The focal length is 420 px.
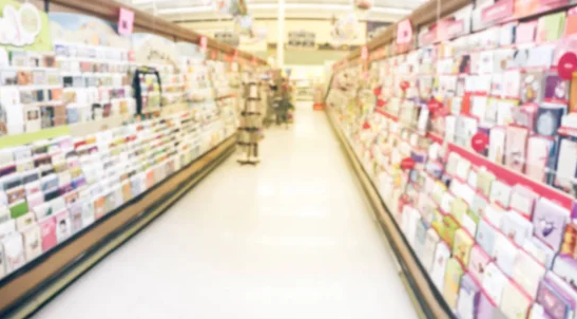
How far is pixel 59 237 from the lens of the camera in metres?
2.98

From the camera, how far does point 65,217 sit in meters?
3.04

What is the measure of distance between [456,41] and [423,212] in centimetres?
115

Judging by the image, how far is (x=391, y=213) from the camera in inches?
156

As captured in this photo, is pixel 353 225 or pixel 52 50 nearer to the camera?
pixel 52 50

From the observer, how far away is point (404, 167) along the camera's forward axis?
308 cm

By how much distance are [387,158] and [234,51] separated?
223 inches

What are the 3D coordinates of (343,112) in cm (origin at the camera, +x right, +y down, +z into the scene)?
(127, -109, 977)

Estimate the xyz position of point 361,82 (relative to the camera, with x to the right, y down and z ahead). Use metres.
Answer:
(1.19, -1.25, 6.88)

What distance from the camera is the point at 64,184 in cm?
305

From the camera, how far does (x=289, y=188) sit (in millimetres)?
5853

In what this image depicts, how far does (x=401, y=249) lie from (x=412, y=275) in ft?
1.33

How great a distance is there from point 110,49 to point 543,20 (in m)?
3.27

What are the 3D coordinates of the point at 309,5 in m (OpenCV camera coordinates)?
(0.89, -6.44, 17.66)

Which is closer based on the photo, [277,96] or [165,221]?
[165,221]

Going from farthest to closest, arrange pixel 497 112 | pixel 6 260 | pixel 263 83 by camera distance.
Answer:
pixel 263 83 → pixel 6 260 → pixel 497 112

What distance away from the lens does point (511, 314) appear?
162 centimetres

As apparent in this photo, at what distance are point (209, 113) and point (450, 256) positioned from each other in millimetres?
5334

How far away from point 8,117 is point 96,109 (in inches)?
37.8

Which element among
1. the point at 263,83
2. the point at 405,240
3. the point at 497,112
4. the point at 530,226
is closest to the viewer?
the point at 530,226

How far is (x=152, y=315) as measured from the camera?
270 centimetres

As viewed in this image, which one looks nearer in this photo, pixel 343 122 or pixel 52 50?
pixel 52 50

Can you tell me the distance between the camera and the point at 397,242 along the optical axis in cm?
343
